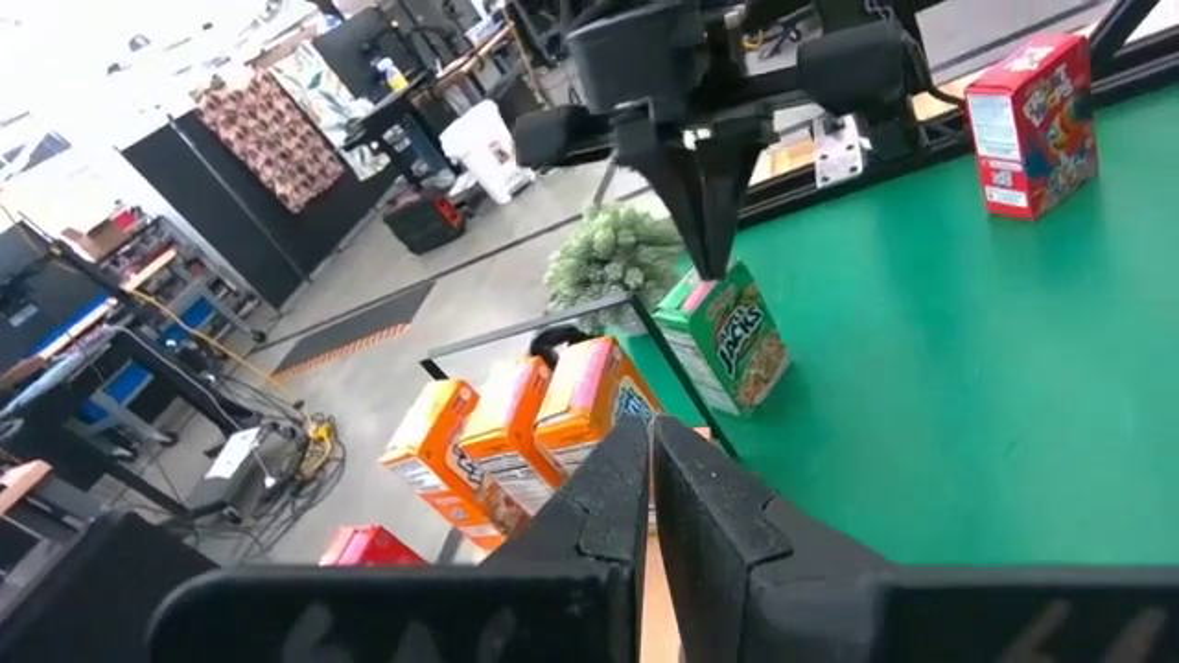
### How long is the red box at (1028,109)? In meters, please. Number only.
0.127

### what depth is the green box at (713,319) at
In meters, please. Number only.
0.447

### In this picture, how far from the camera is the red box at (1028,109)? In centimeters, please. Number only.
43.2

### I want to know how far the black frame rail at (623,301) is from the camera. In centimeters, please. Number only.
39.0

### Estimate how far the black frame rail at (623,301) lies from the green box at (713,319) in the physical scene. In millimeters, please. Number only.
91

